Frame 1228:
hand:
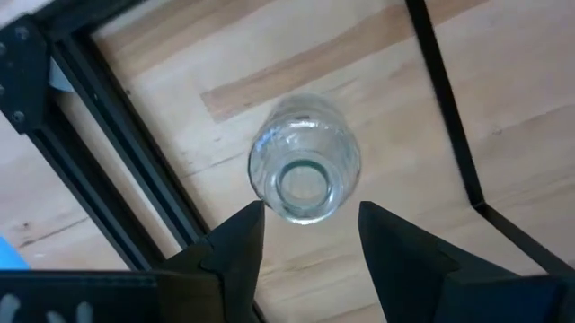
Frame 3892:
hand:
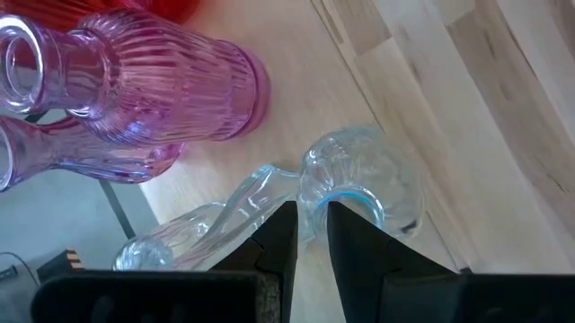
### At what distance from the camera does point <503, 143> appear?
About 0.275 metres.

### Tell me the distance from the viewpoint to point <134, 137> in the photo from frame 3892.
About 0.132 metres.

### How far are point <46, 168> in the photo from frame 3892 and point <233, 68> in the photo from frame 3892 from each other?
About 0.108 metres.

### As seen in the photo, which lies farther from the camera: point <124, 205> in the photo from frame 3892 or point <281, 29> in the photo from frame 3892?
Point <124, 205> in the photo from frame 3892.

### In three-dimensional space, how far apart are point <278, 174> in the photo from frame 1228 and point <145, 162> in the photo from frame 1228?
About 0.133 metres.

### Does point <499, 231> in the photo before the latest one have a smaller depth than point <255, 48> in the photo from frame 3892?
No.

